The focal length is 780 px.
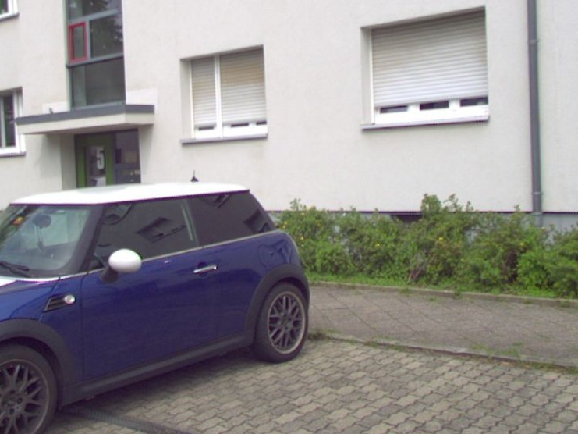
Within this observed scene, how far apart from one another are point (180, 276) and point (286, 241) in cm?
117

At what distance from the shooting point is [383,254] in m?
9.04

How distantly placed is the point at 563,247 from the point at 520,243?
0.47 metres

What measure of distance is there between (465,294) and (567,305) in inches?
38.9

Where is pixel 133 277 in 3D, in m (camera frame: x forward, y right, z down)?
(4.84, -0.98, 0.37)

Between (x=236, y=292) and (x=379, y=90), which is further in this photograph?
(x=379, y=90)

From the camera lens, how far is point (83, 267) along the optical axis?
4.62 meters

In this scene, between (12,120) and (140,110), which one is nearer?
(140,110)

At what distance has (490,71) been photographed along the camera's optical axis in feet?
32.3

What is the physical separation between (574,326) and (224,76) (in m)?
7.30

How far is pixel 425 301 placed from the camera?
8.07 meters

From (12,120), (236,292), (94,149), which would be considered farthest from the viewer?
(12,120)

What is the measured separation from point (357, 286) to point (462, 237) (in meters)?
1.32

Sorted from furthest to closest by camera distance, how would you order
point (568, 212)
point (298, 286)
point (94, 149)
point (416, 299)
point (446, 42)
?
1. point (94, 149)
2. point (446, 42)
3. point (568, 212)
4. point (416, 299)
5. point (298, 286)

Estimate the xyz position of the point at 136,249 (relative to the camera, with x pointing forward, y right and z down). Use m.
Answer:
(4.73, -0.94, 0.19)

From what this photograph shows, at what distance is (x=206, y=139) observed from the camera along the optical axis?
41.0ft

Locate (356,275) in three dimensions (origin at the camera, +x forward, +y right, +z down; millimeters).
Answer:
(9227, 756, 657)

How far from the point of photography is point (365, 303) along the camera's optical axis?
811cm

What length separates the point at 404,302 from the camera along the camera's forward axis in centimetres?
808

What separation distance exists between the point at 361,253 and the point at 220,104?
418 centimetres

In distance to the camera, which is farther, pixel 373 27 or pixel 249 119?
pixel 249 119

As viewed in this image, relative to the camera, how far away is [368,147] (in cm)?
1082

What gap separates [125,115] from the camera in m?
12.6
